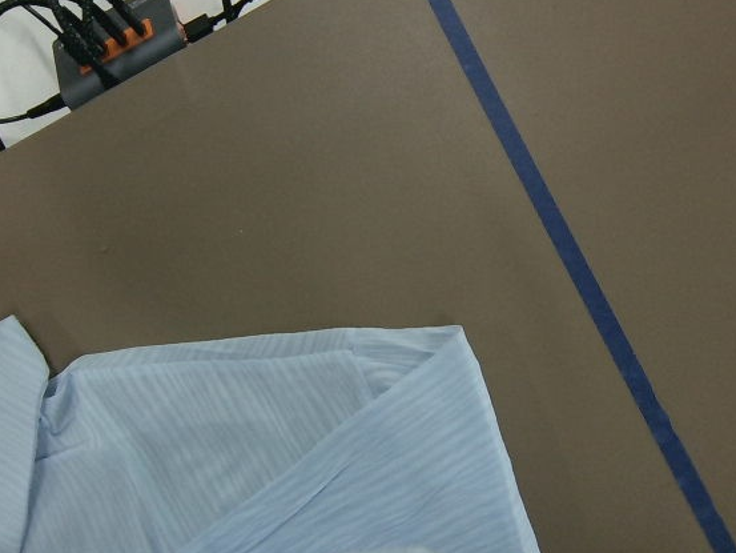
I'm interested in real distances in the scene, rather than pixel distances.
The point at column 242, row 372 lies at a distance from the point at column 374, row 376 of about 68 millimetres.
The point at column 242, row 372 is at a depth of 313 millimetres.
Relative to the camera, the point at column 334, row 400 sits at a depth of 304 millimetres.
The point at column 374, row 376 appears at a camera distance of 302 millimetres.
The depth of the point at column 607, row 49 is 302 millimetres.
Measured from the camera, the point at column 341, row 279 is 312 millimetres away.
